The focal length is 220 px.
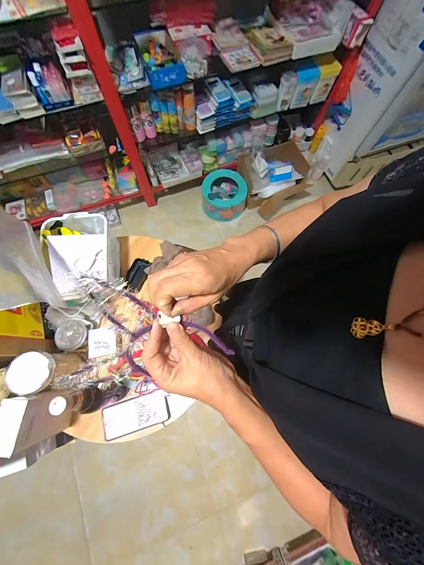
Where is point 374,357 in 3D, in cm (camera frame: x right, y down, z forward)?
(12.5, 5.8, 17.3)

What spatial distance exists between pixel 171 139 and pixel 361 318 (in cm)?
146.1

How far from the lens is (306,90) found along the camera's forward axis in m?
1.191

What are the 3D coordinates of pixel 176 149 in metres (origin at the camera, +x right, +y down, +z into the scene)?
(-0.224, -0.828, 1.394)

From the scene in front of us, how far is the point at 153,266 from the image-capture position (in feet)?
2.172

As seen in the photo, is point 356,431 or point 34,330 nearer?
point 356,431

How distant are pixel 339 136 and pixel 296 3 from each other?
2.201ft

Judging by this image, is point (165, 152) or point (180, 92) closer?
point (180, 92)

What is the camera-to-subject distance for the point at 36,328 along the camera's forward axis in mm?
560

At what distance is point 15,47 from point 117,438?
4.219 feet

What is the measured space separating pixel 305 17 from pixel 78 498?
246.6 cm

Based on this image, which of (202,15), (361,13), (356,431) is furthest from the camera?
(361,13)

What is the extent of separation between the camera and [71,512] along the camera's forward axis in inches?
40.19

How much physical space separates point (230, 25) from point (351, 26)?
53.2 cm

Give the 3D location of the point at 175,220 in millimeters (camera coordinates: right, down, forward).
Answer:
(-254, -427, 1544)

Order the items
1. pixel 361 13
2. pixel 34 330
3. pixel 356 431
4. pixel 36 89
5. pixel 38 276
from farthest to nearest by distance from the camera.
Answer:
pixel 361 13 → pixel 36 89 → pixel 34 330 → pixel 38 276 → pixel 356 431

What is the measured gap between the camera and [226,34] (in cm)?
100.0

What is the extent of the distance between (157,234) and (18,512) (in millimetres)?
1602

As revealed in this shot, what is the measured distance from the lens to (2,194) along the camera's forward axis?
1.337m

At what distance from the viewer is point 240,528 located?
3.414ft

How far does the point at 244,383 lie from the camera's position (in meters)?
0.294

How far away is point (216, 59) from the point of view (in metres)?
0.997
